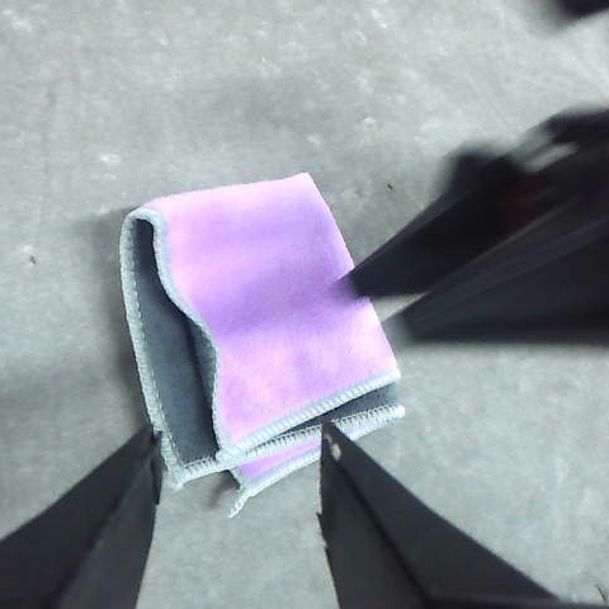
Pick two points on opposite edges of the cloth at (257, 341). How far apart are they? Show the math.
Physical size ≈ 13.4 cm
Edge pixels: (210, 189), (296, 466)
Size in the image = √((296 − 210)² + (466 − 189)²) = 290 px
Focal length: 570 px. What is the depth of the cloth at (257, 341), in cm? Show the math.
Distance = focal length × physical size ÷ size in the image = 570 × 13.4 ÷ 290 = 26.3 cm
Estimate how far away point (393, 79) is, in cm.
40.2
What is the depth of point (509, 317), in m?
0.153
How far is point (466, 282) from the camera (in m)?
0.157
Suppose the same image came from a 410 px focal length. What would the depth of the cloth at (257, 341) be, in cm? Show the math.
Distance = focal length × physical size ÷ size in the image = 410 × 13.4 ÷ 290 = 18.9 cm
